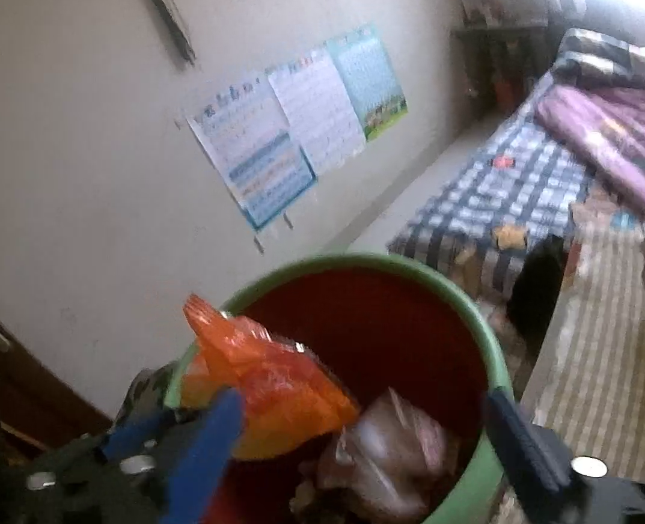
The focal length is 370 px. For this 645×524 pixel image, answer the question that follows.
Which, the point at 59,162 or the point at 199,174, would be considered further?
the point at 199,174

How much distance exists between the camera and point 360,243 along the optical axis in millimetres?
1849

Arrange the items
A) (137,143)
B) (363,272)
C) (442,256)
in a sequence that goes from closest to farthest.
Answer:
(363,272) < (442,256) < (137,143)

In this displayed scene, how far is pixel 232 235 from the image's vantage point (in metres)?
1.461

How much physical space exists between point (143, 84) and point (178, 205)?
18.70 inches

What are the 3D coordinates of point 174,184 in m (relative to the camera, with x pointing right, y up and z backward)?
(-0.545, 0.288, -1.260)

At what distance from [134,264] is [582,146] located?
1537 millimetres

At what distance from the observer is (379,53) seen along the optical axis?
5.726 ft

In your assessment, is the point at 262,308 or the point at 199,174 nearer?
the point at 262,308

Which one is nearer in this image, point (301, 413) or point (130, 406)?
point (301, 413)

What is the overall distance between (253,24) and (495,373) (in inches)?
61.94

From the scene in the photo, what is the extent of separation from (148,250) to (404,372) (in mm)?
1190

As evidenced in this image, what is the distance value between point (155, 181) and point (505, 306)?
117.2cm

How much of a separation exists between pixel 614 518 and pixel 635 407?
6.94 inches

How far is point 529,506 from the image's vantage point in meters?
0.061

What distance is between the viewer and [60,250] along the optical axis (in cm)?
102.6

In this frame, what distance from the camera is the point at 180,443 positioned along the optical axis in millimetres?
77

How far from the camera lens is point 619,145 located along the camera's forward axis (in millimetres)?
796

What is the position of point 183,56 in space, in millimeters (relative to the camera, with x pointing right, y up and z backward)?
(-530, 763, -1149)

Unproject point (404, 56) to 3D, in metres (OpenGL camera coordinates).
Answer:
(0.435, 1.202, -1.865)

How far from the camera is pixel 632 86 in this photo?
0.930 m

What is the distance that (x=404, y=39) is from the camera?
183.7 centimetres

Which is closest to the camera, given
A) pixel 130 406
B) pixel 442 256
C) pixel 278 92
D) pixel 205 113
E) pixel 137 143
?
pixel 442 256
